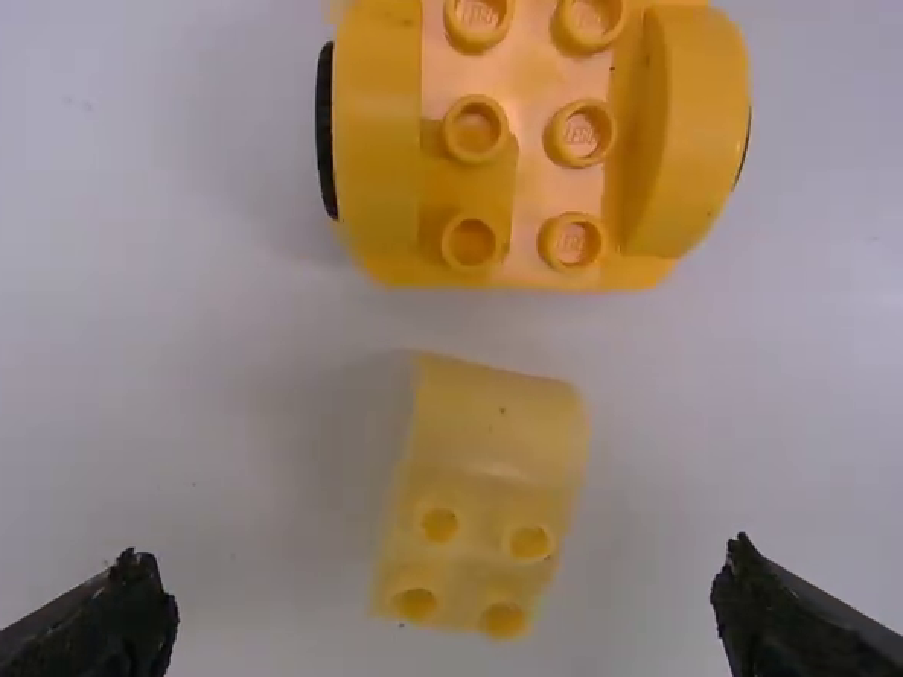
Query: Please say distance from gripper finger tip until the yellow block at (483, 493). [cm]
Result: 1.7 centimeters
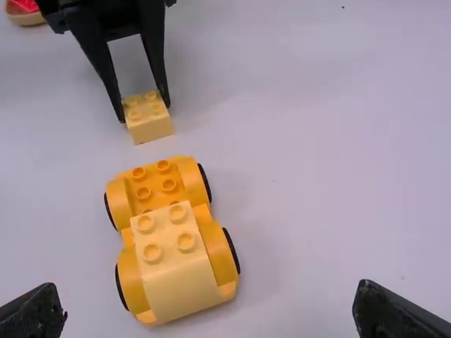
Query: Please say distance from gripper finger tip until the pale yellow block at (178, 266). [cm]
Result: 4.3 centimeters
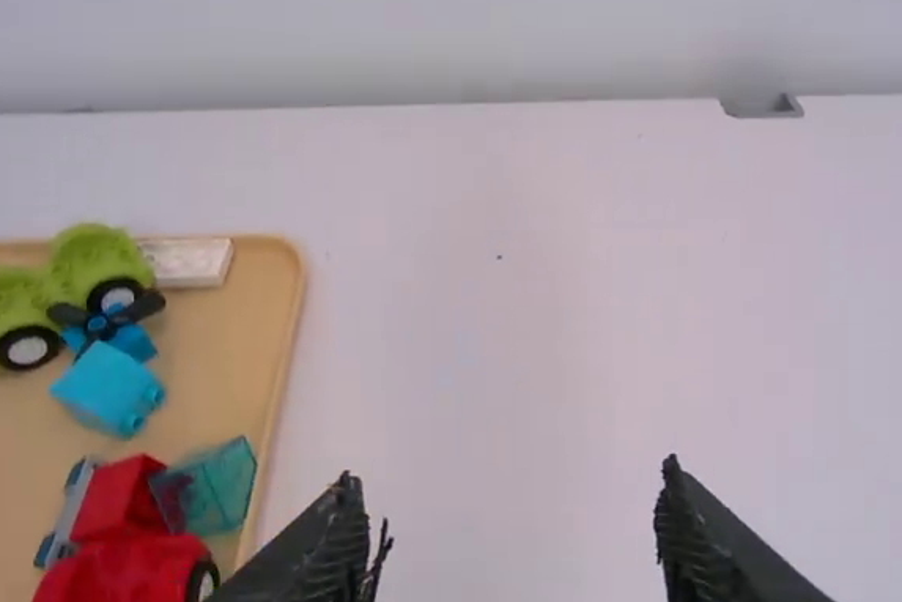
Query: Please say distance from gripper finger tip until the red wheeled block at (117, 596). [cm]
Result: 21.3 centimeters
